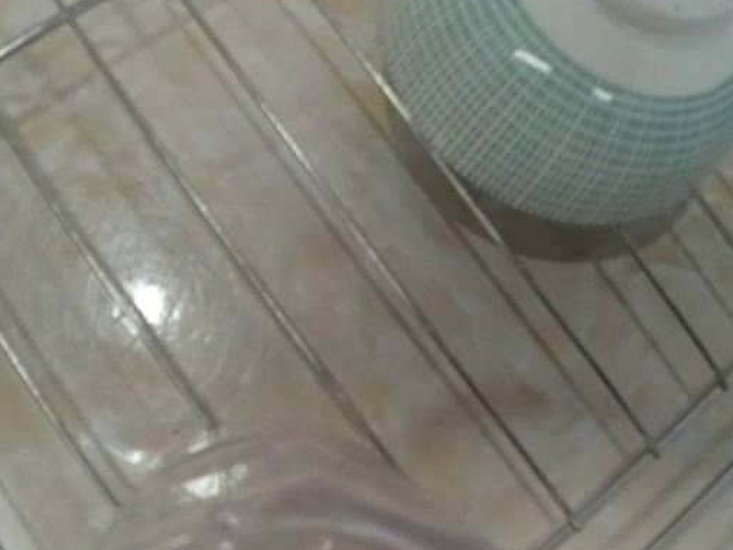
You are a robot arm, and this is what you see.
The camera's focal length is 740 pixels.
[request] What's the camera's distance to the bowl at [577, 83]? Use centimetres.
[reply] roughly 16.1 centimetres
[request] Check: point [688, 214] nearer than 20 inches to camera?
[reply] yes
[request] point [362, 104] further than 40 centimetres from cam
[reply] no
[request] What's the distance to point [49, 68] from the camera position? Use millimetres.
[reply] roughly 211 millimetres
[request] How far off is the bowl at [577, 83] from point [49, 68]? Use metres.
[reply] roughly 0.155 metres
